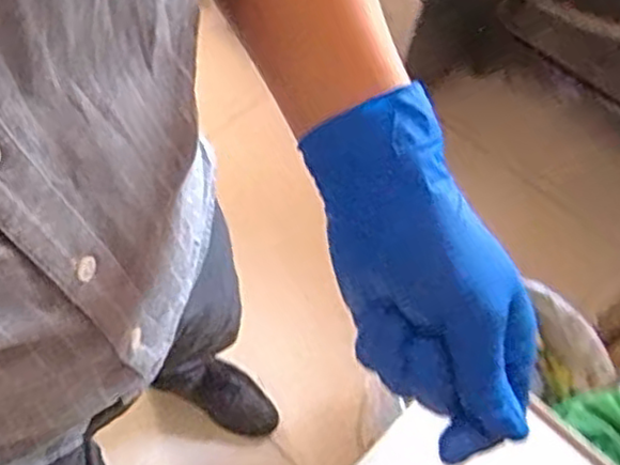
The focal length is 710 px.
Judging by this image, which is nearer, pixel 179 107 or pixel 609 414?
pixel 179 107

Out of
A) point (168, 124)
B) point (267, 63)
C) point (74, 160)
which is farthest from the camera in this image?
point (267, 63)

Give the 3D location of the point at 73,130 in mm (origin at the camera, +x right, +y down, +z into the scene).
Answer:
(-96, -41, 273)

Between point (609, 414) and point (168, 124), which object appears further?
point (609, 414)

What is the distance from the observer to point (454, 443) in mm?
343

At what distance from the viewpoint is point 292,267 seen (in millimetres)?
1456

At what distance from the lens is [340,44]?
1.138 ft

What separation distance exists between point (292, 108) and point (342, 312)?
1.097m

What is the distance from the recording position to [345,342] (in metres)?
1.405

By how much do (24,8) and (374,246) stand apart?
7.89 inches

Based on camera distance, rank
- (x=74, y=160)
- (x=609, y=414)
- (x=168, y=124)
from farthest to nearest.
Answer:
1. (x=609, y=414)
2. (x=168, y=124)
3. (x=74, y=160)

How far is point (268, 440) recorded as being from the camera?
135.2 centimetres

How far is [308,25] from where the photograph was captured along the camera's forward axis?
1.133ft

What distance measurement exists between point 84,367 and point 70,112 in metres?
0.138

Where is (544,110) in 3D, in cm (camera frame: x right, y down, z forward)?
(55.5, -30.3, 180.1)

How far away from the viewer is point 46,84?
0.249 m

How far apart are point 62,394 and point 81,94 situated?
0.531ft

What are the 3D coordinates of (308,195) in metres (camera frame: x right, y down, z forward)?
(-0.009, -0.080, 1.474)

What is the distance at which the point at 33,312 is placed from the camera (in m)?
0.290

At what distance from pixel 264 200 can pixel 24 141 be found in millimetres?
1233

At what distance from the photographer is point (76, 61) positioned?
0.256 meters

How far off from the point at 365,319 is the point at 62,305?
5.82 inches
